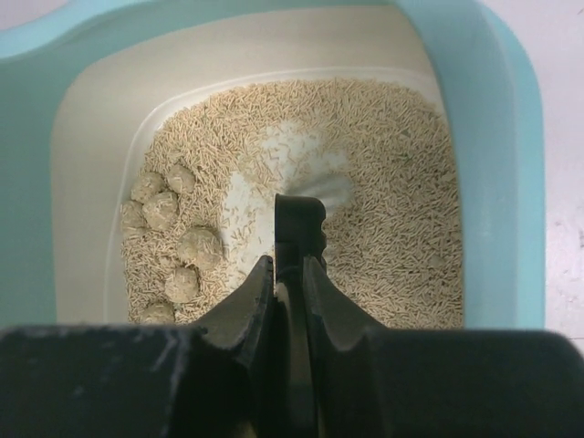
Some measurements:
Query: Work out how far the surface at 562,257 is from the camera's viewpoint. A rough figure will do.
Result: 0.24 m.
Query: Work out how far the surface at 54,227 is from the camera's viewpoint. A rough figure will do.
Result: 0.27 m.
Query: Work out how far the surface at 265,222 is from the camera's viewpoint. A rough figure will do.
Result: 0.30 m.
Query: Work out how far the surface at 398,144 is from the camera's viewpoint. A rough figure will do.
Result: 0.26 m.
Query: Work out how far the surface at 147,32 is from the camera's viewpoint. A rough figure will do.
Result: 0.20 m.
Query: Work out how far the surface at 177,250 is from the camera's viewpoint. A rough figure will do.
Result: 0.32 m.
